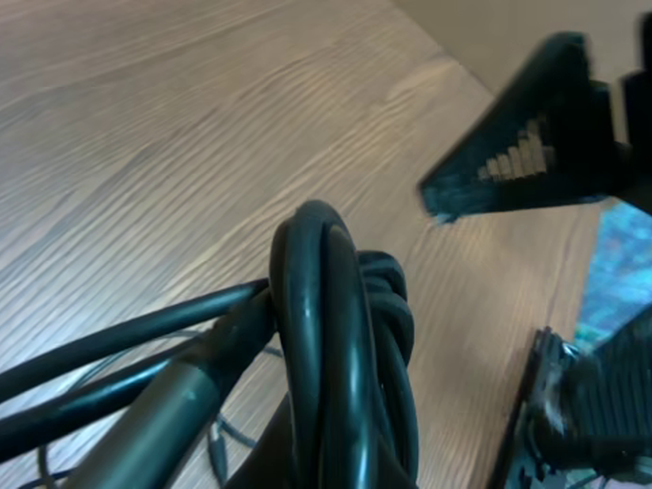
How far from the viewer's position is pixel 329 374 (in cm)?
7.3

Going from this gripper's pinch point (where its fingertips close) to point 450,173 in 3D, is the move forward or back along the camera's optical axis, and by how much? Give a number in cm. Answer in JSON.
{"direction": "forward", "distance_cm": 7.2}

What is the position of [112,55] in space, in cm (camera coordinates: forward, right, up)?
(47.8, -23.2, 20.6)

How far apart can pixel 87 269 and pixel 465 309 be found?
1.360 ft

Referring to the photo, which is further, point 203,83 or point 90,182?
point 203,83

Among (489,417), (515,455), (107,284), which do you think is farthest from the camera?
(489,417)

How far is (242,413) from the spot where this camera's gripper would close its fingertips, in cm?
30.6

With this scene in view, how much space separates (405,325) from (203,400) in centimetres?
6.6

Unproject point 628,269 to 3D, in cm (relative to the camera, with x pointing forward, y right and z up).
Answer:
(91.4, 63.6, -5.3)

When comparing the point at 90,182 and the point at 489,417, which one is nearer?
the point at 90,182

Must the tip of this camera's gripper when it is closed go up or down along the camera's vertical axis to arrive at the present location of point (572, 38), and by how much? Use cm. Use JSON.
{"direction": "up", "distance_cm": 10.6}

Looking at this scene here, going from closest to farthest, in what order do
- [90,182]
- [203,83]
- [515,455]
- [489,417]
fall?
[90,182] → [515,455] → [489,417] → [203,83]

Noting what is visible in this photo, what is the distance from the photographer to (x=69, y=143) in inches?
16.22

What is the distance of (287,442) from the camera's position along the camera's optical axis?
0.216ft

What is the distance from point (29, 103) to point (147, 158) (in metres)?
0.113

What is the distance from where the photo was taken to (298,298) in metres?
0.079

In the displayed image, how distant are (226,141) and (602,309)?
0.942 metres

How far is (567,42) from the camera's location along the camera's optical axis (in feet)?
0.500

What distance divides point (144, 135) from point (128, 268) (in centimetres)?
14.9

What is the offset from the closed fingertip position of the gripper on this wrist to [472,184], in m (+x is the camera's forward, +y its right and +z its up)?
(0.076, 0.057, 0.057)

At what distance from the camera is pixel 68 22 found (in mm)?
472

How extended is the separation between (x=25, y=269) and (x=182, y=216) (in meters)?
0.137

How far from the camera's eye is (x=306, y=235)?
8.6 cm

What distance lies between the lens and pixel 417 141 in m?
0.655

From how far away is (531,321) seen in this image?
1.933 feet

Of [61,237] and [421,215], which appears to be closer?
[61,237]

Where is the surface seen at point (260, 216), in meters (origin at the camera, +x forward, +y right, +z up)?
(0.470, -0.070, 0.030)
